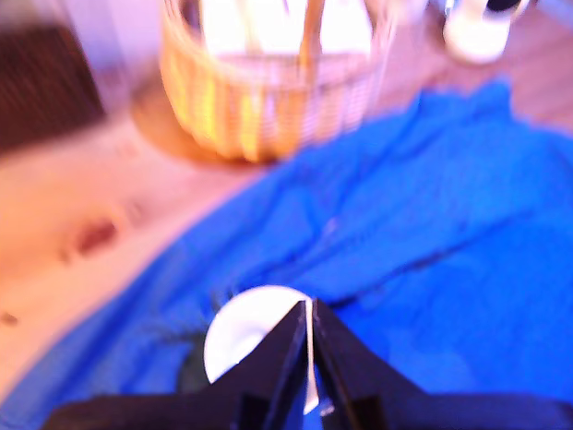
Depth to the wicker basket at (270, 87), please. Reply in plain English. The range from the camera to the wicker basket at (270, 87) is 334 mm.
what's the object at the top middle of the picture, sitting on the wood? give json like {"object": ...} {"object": "wicker basket"}
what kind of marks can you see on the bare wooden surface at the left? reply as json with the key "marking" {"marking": "dark knots"}
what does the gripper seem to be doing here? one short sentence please it seems to be reaching for or gripping a round white object on the blue cloth.
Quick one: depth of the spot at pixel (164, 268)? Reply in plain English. Seen from the camera, the spot at pixel (164, 268) lies at a depth of 327 mm.
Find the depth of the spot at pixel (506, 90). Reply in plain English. The z-distance from the camera to the spot at pixel (506, 90) is 476 mm.
